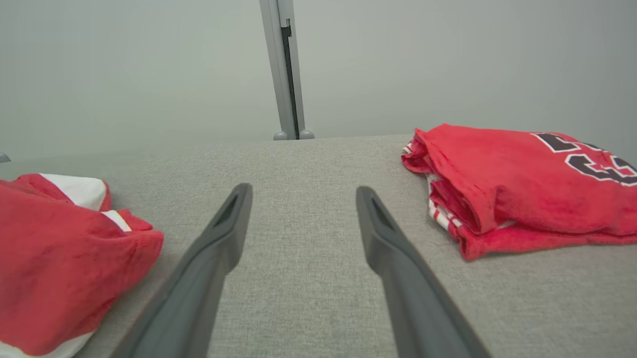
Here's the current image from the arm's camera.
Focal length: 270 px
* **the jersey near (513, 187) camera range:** 20 cm
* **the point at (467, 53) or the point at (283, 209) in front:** The point at (283, 209)
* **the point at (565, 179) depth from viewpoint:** 23 cm
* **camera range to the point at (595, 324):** 16 cm
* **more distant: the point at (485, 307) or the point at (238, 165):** The point at (238, 165)
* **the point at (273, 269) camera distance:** 20 cm
